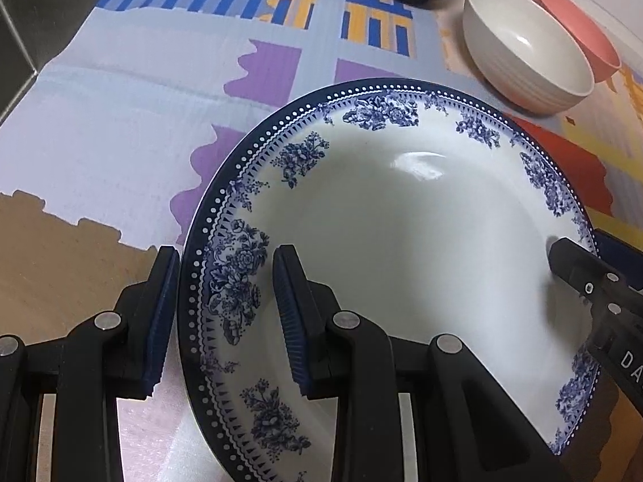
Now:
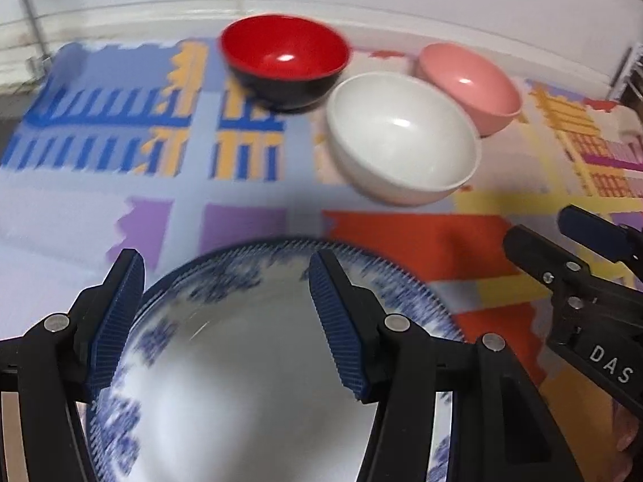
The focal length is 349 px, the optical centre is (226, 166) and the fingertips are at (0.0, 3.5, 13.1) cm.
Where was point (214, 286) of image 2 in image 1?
[370, 114]
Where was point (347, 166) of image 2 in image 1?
[479, 56]
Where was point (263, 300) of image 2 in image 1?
[418, 143]
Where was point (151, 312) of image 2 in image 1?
[296, 128]
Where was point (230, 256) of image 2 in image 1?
[385, 89]
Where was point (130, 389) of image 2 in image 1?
[257, 217]
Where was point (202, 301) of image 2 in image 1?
[358, 126]
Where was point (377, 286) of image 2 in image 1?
[525, 159]
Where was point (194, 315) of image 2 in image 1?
[346, 140]
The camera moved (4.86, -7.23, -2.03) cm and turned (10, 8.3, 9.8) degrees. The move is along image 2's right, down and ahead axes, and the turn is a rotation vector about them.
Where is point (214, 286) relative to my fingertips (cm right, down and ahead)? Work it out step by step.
Same point in image 1: (370, 114)
Lens distortion: small
With the camera's turn undone = (370, 114) rotated by (-10, -8.3, -9.8) degrees = (307, 158)
Shift in y = 158 - 286 = -128 px
Pixels from centre = 158 - 166 = -8 px
Depth = (focal length * move down - pixels from centre * move ahead) / shift = (349 * (-7.23) - (-8) * (-2.03)) / (-128) = (-2523.27 - 16.24) / (-128) = -2539.51 / (-128) = 19.8 cm
Right of the camera ≈ -0.7 cm
Down from the camera ≈ 7.0 cm
Offset = (right, down, depth) - fingertips = (-0.7, 7.0, 19.8) - (0.0, 3.5, 13.1) = (-0.7, 3.5, 6.7) cm
Between the fingers? no
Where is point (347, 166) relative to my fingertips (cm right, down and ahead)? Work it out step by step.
Same point in image 1: (479, 56)
Lens distortion: too large to triangulate
Estimated depth ≈ 23.8 cm
Right of the camera ≈ 8.6 cm
Down from the camera ≈ 0.0 cm
Offset = (right, down, depth) - fingertips = (8.6, 0.0, 23.8) - (0.0, 3.5, 13.1) = (8.6, -3.5, 10.7) cm
Between the fingers? no
